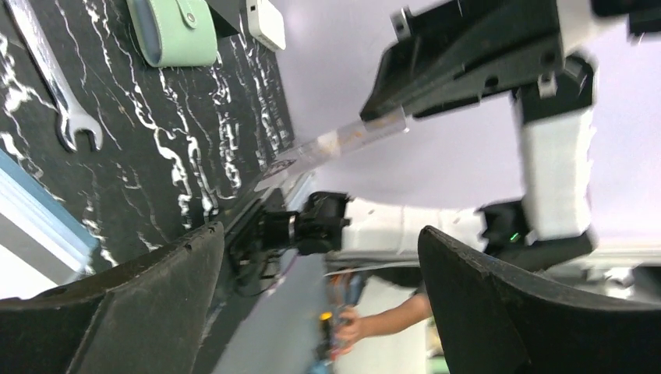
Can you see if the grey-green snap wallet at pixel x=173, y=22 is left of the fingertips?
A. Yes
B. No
A.
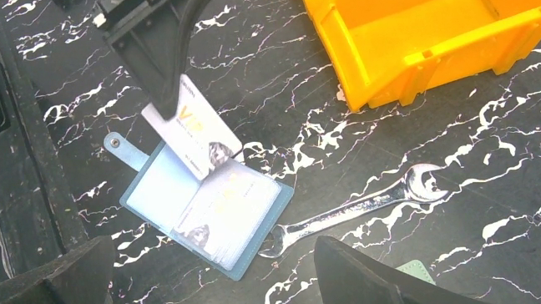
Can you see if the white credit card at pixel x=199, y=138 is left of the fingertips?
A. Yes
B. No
A.
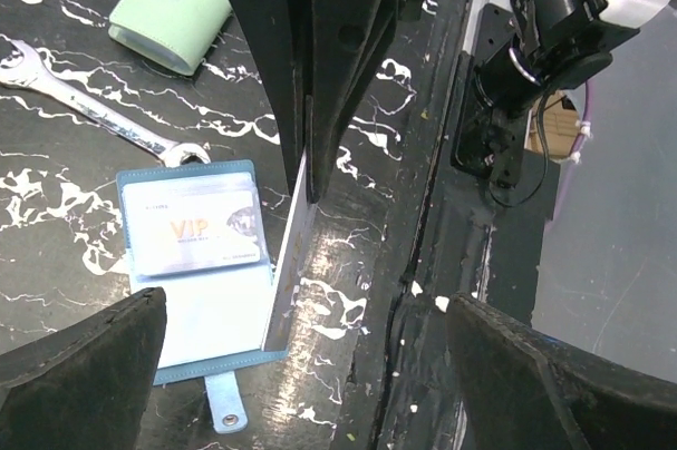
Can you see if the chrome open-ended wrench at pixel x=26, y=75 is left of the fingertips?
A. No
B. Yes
B.
